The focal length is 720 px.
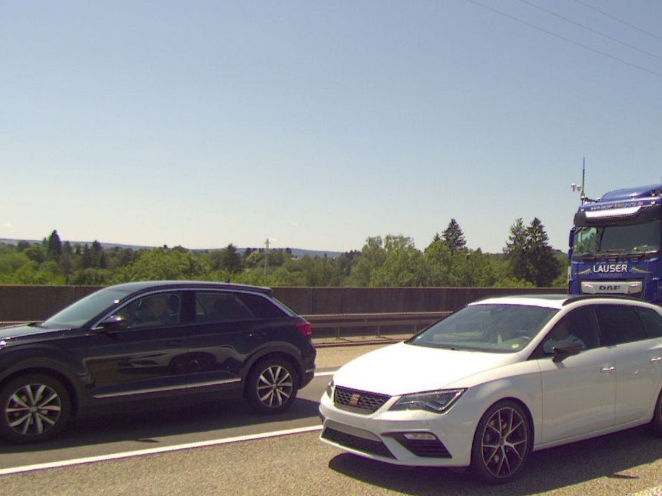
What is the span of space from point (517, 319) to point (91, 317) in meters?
4.31

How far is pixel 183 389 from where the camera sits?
7.81 meters

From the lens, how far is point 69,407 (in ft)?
24.1

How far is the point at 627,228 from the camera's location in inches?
657

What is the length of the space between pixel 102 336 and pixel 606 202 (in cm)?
1208

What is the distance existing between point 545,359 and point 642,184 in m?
12.1

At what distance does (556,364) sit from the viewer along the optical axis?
5826mm

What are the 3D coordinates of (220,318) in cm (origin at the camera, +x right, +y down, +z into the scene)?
(-139, 87, 926)

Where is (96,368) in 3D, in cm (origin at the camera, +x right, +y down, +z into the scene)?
(-231, 117, 738)

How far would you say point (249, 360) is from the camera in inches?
329

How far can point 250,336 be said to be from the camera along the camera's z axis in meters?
8.35

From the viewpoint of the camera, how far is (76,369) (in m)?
7.26

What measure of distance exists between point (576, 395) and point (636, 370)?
3.24 ft

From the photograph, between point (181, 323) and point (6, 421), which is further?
point (181, 323)

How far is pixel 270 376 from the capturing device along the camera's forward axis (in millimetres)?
8519

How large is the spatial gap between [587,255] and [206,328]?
10.7m

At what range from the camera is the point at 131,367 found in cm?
758

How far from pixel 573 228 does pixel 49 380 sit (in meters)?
12.8

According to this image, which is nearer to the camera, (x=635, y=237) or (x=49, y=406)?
(x=49, y=406)

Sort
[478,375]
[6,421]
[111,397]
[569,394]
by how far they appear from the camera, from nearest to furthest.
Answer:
[478,375] → [569,394] → [6,421] → [111,397]

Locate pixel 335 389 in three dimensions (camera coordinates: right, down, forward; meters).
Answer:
(0.05, 1.14, 5.97)

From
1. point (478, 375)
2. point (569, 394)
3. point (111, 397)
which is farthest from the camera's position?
point (111, 397)
